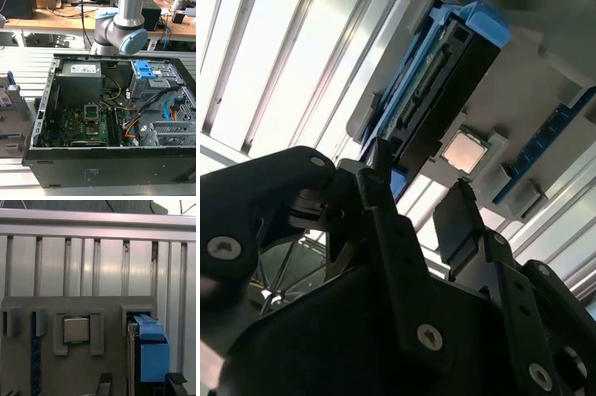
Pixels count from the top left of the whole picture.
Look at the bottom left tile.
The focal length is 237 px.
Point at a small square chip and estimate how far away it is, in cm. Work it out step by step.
Position in the image: (75, 329)
Edges: (63, 330), (89, 330)
Apparent size = 89 - 63 = 26 px
Actual size ~ 3.2 cm
Depth = focal length * actual size / apparent size = 237 * 3.2 / 26 = 29.2 cm
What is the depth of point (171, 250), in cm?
32.5
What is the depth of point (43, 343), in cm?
30.9
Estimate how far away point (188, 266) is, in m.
0.326
